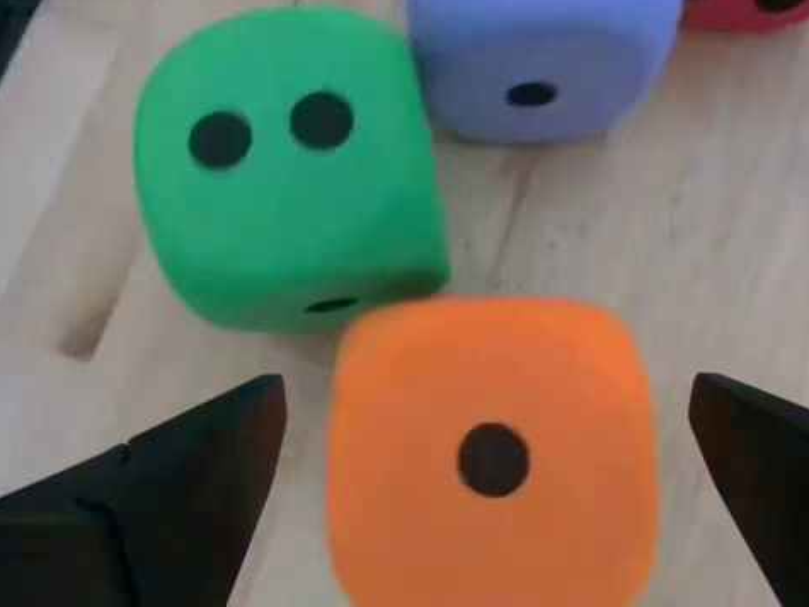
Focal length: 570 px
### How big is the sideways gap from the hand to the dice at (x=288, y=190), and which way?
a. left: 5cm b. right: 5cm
a.

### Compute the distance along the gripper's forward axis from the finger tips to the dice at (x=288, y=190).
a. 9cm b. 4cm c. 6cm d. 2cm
c.

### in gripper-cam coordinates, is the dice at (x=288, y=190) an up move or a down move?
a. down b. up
b.

